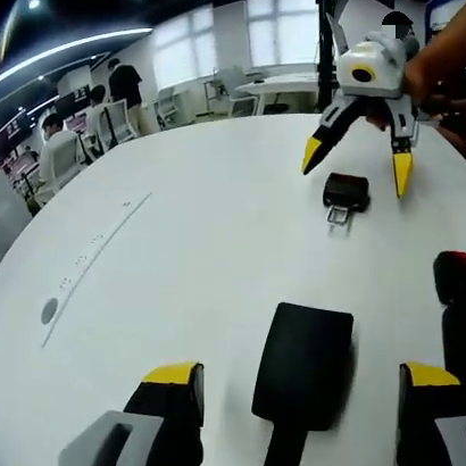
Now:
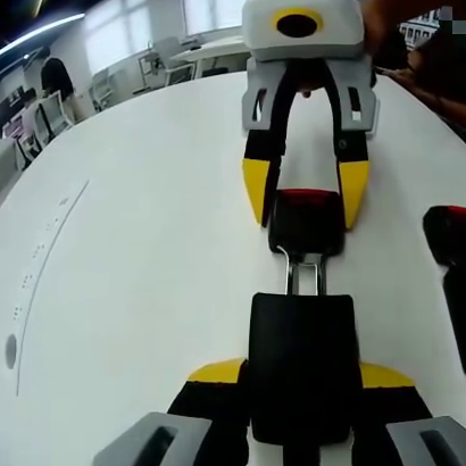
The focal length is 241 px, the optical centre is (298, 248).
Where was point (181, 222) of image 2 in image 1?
[231, 240]
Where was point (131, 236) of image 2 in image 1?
[186, 244]
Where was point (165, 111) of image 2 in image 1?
[227, 142]
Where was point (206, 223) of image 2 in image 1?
[251, 244]
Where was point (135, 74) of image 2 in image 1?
[200, 97]
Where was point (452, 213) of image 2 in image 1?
[461, 258]
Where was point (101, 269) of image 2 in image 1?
[155, 264]
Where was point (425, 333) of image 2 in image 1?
[419, 360]
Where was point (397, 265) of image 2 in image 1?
[405, 300]
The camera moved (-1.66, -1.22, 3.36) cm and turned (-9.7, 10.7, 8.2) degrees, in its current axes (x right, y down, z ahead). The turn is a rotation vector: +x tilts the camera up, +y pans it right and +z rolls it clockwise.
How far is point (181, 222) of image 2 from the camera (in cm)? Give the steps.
In image 1: (231, 240)
Lens distortion: too large to triangulate
Estimated depth ≈ 18.5 cm
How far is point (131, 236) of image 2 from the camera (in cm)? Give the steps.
In image 1: (186, 244)
Lens distortion: too large to triangulate
Estimated depth ≈ 17.7 cm
